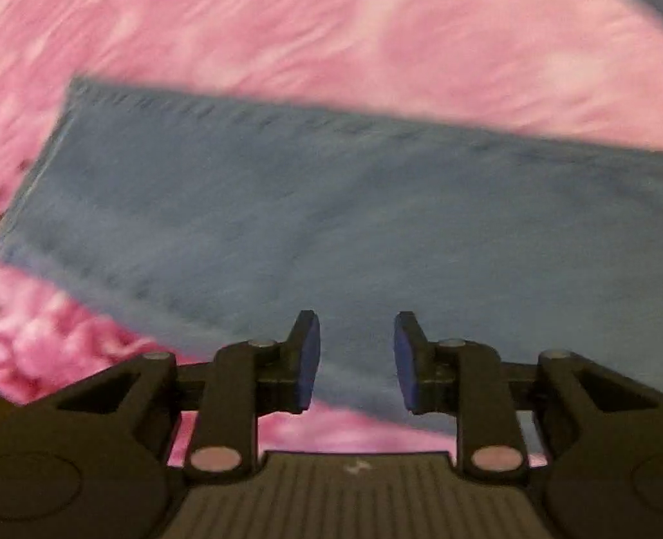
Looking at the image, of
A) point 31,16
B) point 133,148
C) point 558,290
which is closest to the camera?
point 558,290

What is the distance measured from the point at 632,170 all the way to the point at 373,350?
0.717ft

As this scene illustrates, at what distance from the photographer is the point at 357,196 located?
0.304 metres

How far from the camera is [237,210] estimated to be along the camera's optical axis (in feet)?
1.018

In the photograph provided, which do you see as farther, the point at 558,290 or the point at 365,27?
the point at 365,27

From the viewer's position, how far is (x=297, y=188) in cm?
30.9

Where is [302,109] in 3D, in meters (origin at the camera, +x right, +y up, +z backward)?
(-0.021, 0.111, -0.322)

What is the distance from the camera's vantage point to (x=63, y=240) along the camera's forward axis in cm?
31.7

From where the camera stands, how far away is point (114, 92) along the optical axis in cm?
34.4

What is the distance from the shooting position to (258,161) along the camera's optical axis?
31.6cm

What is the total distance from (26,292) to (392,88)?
1.044ft

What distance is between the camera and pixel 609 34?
0.314 metres

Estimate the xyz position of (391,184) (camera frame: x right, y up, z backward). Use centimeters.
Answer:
(3.9, 5.5, -30.3)

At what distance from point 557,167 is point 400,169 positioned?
10.8cm

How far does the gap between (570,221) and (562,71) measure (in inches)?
4.82

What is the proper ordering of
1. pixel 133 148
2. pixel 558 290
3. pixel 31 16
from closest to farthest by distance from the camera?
1. pixel 558 290
2. pixel 133 148
3. pixel 31 16

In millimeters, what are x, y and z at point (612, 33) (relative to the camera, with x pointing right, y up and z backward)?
(234, 192, -314)

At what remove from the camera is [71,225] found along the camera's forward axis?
0.319 metres

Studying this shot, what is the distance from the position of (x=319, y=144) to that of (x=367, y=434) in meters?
0.189

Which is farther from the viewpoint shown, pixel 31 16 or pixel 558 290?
pixel 31 16

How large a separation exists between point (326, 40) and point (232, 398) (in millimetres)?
320

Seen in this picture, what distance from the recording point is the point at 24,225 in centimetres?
32.5
